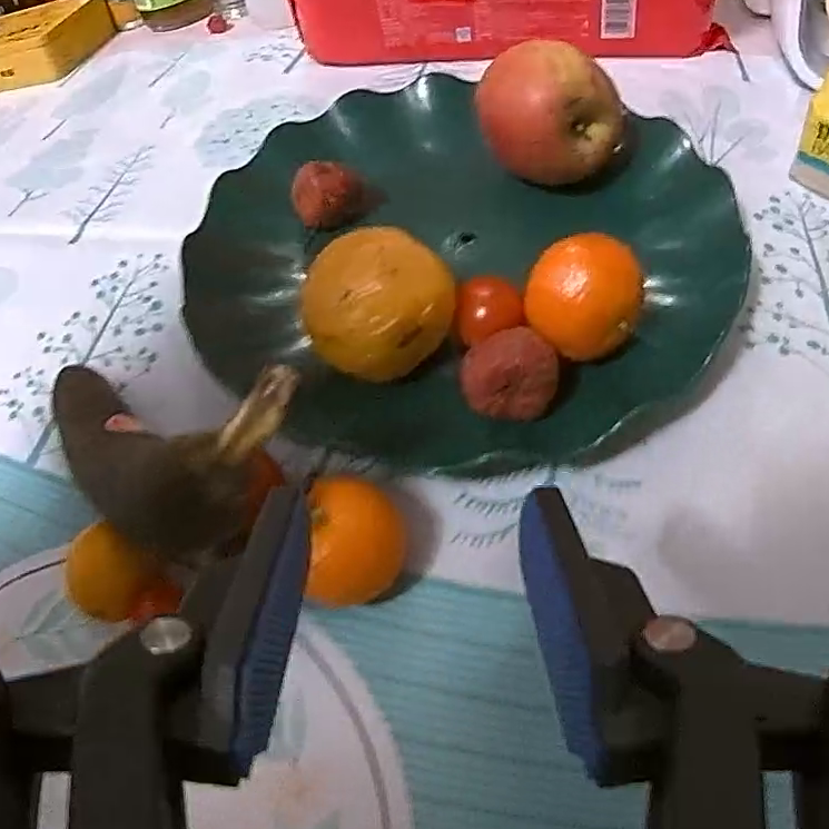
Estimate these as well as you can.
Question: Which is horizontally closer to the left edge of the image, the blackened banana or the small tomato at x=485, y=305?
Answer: The blackened banana

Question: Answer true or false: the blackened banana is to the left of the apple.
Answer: True

